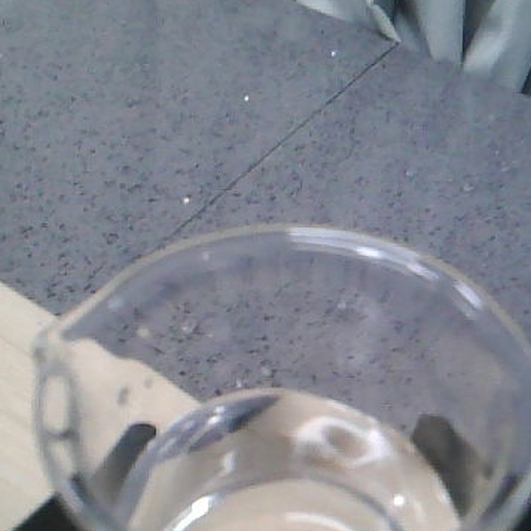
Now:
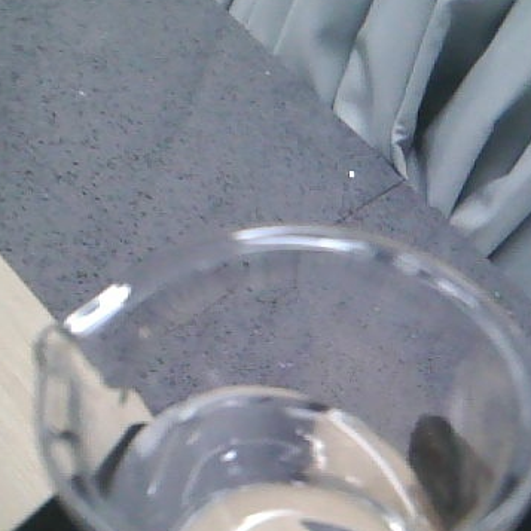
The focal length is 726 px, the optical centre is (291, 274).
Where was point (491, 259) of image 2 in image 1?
[526, 92]
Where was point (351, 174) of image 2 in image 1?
[333, 53]
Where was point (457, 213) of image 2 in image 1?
[469, 53]
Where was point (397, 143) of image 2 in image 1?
[375, 3]
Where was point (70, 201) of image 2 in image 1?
[0, 160]
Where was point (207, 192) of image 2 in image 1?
[164, 112]
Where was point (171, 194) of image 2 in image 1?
[121, 124]
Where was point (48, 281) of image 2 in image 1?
out of view
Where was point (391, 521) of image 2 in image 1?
moved
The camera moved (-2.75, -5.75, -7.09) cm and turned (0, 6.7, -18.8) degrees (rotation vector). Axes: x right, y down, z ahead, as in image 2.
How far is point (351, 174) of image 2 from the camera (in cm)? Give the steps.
Match in image 1: (333, 53)
Lens distortion: small
Without the rotation = (333, 53) rotated by (0, -6.7, 18.8) degrees = (318, 66)
Disparity in y = 66 − 174 = -108 px
Pixels from centre = 66 − 274 = -208 px
Depth = (focal length × move down − pixels from centre × move ahead) / disparity = (726 × (-5.75) − (-208) × (-7.09)) / (-108) = (-4174.5 − 1474.72) / (-108) = -5649.22 / (-108) = 52.3 cm
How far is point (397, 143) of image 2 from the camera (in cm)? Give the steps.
Match in image 1: (375, 3)
Lens distortion: small
Without the rotation = (375, 3) rotated by (0, -6.7, 18.8) degrees = (373, 34)
Disparity in y = 34 − 143 = -109 px
Pixels from centre = 34 − 274 = -240 px
Depth = (focal length × move down − pixels from centre × move ahead) / disparity = (726 × (-5.75) − (-240) × (-7.09)) / (-109) = (-4174.5 − 1701.6) / (-109) = -5876.1 / (-109) = 53.9 cm
